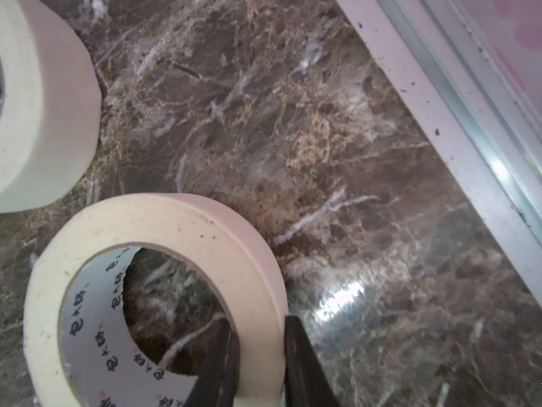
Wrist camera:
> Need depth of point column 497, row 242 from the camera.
roughly 13.0 centimetres
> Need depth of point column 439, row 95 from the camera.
roughly 13.3 centimetres
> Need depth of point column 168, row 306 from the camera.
roughly 13.2 centimetres
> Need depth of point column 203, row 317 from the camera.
roughly 13.3 centimetres
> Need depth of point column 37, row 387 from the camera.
roughly 9.0 centimetres
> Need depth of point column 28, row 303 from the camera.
roughly 9.0 centimetres
